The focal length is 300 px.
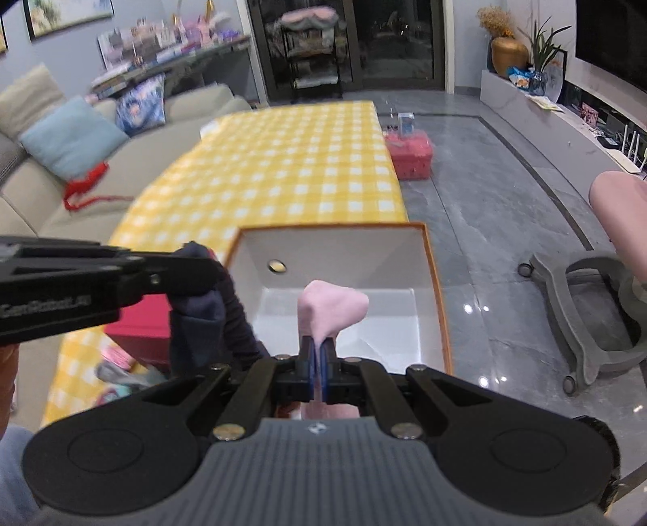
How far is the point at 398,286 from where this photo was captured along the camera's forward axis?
375 mm

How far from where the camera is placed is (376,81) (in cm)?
231.8

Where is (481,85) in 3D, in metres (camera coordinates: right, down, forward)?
(1.445, -1.667, 2.034)

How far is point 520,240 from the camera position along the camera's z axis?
93.1cm

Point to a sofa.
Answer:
(39, 190)

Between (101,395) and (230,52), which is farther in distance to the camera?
(230,52)

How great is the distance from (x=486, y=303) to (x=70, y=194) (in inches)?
54.69

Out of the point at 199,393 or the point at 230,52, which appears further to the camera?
the point at 230,52

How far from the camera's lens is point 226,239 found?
505 mm

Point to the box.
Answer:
[336, 251]

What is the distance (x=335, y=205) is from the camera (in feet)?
1.72

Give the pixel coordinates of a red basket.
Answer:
(409,156)

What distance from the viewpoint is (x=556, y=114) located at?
42.77 inches

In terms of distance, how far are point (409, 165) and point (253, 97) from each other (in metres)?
1.87

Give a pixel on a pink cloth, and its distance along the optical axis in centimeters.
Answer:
[334,306], 15.9 centimeters

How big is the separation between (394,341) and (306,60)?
248.9 centimetres

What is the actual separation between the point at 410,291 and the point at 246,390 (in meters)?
0.32

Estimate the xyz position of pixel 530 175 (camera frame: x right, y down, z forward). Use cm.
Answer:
(106.5, -49.2, 119.3)

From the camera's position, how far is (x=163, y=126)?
3.912ft

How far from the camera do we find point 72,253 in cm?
11.7

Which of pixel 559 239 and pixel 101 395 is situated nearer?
pixel 101 395
